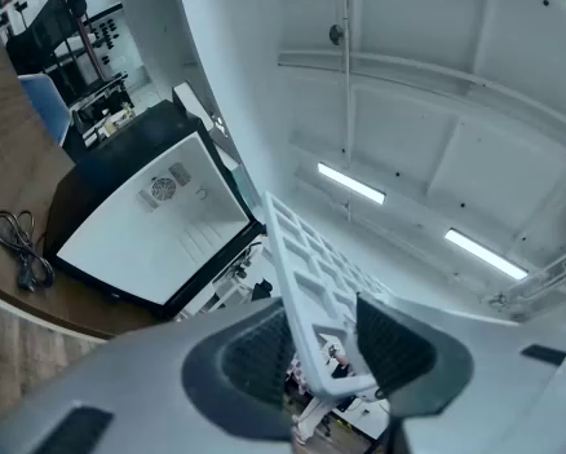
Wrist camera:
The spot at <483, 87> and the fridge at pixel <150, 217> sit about 8 feet from each other.
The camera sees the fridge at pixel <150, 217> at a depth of 2 feet.
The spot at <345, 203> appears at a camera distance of 12 feet.
